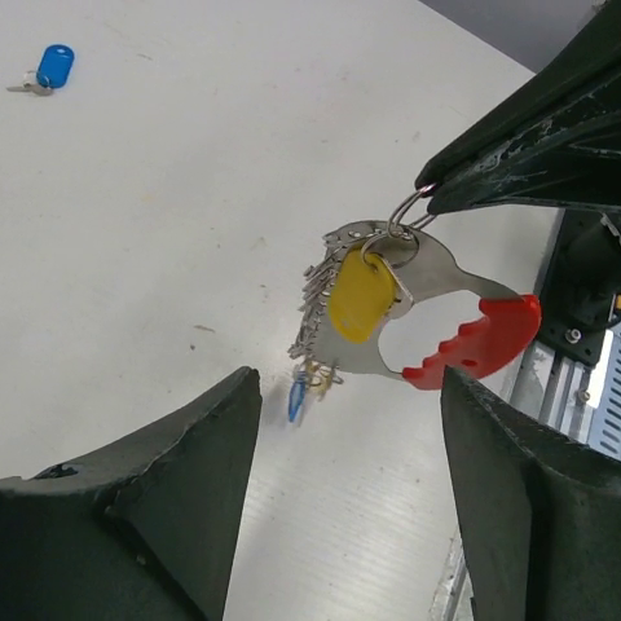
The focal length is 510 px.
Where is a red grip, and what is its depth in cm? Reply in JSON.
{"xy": [475, 347], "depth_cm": 18.3}
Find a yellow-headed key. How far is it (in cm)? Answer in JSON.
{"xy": [361, 295], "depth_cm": 17.4}
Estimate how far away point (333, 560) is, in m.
0.335
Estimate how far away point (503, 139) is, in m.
0.128
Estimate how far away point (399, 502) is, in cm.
36.3
